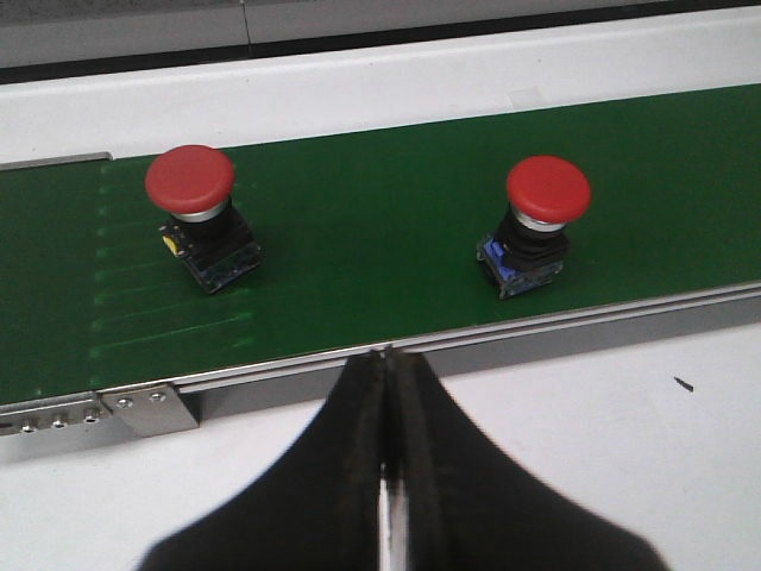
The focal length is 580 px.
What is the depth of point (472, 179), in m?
0.362
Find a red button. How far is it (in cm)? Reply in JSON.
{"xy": [188, 179], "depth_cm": 25.8}
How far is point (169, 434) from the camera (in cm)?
34.0
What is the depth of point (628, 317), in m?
0.330
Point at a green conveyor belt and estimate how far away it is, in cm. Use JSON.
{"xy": [369, 220], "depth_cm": 34.2}
